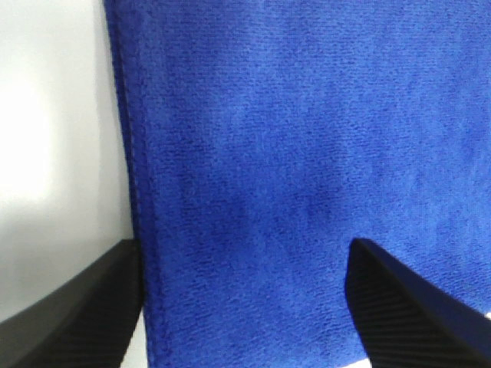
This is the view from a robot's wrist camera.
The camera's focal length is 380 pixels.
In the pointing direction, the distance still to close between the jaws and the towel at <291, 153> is 2.7cm.
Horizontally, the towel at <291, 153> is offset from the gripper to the right.
